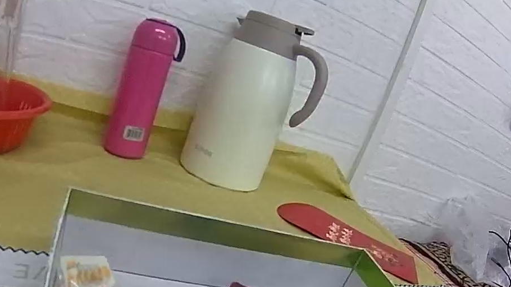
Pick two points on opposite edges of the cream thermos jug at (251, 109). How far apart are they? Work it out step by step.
True size ~ 26.5 cm
Opposite edges: (210, 184), (298, 25)
Apparent size = sqrt((298 - 210)**2 + (184 - 25)**2) = 182 px
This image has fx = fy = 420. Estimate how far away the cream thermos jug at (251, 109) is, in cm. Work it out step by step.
Distance = focal length * true size / apparent size = 420 * 26.5 / 182 = 61.2 cm
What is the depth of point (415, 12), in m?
0.704
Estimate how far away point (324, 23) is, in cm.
66.5
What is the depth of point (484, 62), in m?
0.813
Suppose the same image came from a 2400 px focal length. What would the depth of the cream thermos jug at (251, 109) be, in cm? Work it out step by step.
Distance = focal length * true size / apparent size = 2400 * 26.5 / 182 = 349.5 cm
